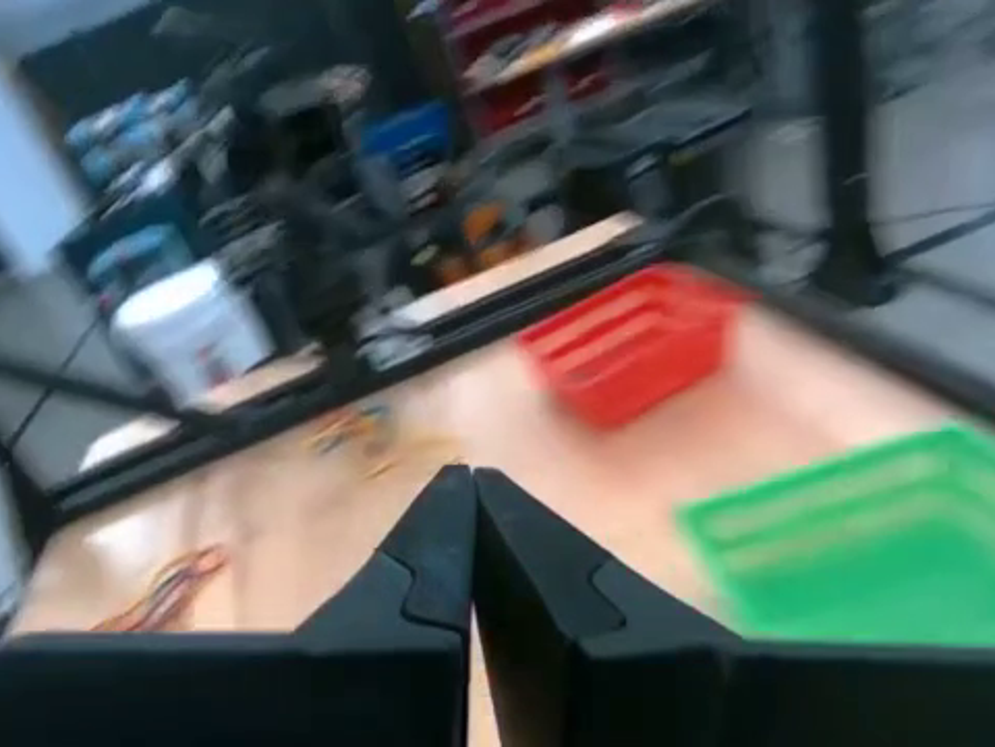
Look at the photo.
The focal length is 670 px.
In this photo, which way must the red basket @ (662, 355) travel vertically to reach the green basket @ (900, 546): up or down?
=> down
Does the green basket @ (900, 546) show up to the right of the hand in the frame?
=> Yes.
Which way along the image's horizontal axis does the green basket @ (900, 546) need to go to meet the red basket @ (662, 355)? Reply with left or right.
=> left
